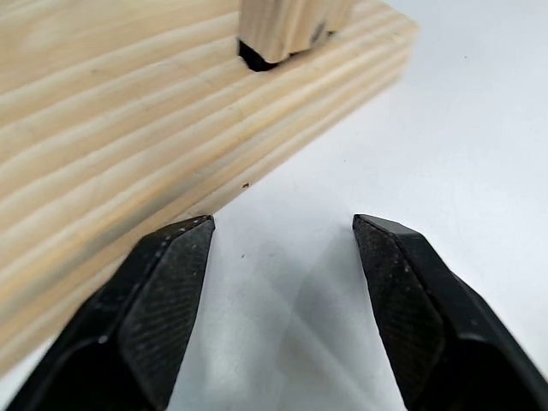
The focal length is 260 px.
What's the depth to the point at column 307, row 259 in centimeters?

10.2

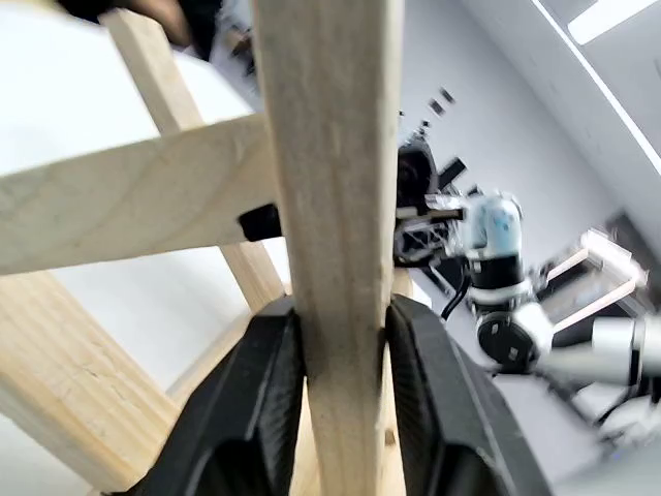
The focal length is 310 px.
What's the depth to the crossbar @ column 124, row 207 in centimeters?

10.9

